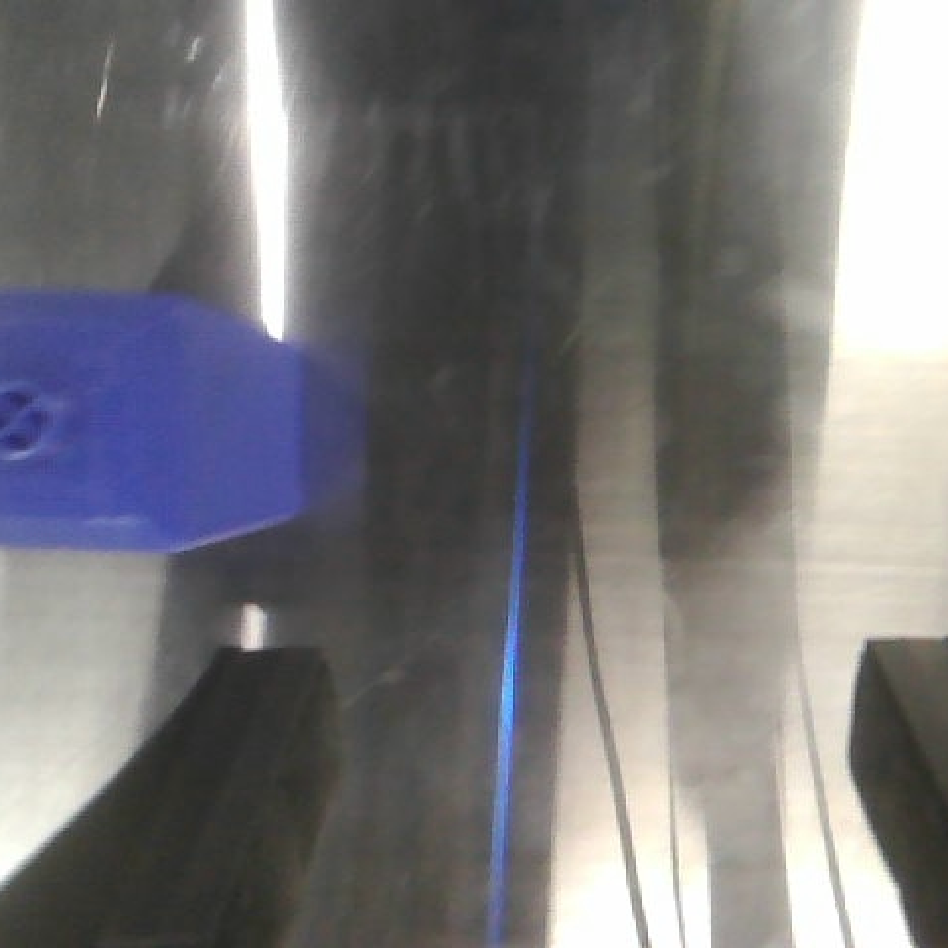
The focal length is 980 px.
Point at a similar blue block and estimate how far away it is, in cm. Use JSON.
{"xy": [135, 423], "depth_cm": 16.7}
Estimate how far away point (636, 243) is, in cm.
24.0
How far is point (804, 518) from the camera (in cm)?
24.1
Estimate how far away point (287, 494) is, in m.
0.229
